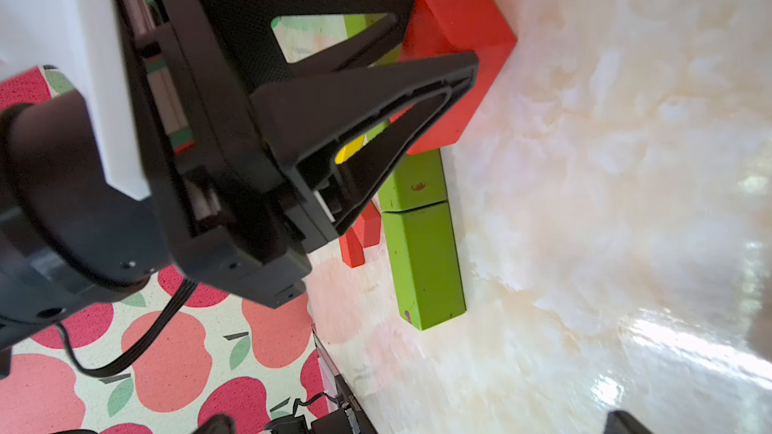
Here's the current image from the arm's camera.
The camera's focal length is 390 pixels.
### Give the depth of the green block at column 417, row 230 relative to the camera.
~20.3 cm.

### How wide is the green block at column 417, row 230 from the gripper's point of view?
~3.6 cm.

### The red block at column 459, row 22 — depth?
~13.6 cm.

